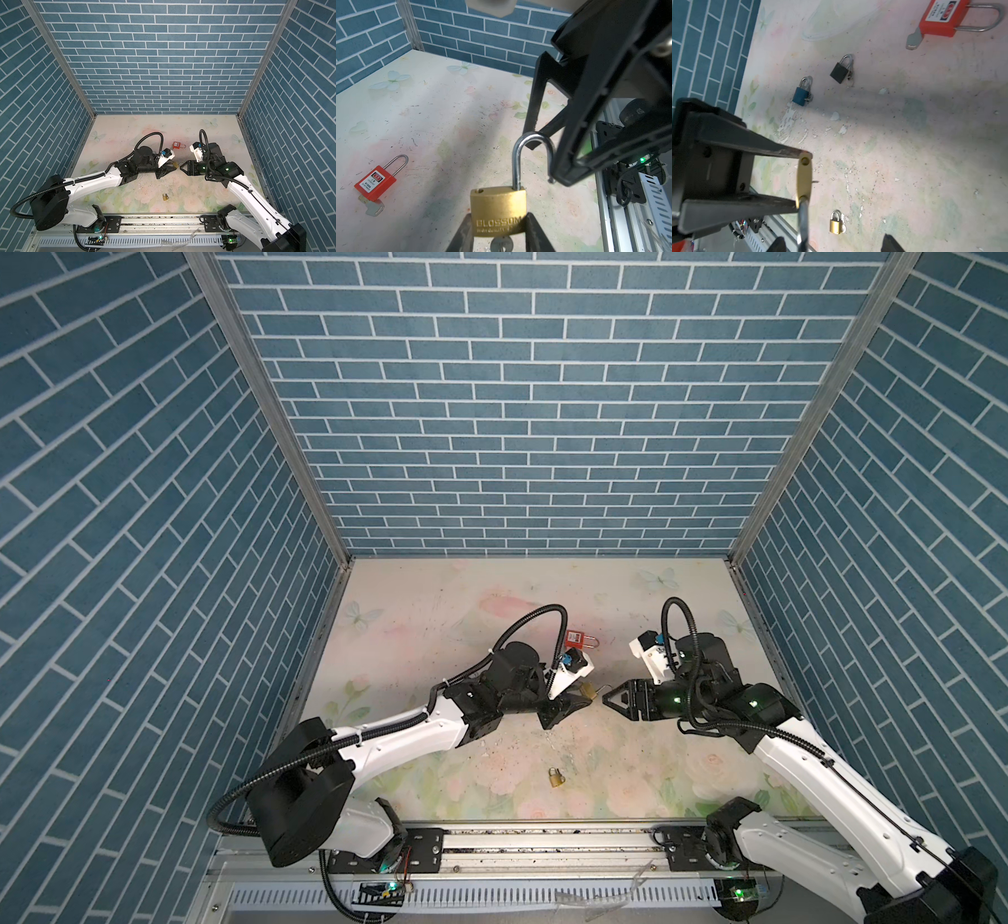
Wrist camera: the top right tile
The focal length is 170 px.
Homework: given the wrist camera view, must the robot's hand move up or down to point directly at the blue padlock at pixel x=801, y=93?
Up.

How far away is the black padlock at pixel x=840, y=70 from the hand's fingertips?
Roughly 301 mm.

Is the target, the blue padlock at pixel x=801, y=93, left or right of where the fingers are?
Left.

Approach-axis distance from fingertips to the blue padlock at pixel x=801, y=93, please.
Roughly 337 mm.

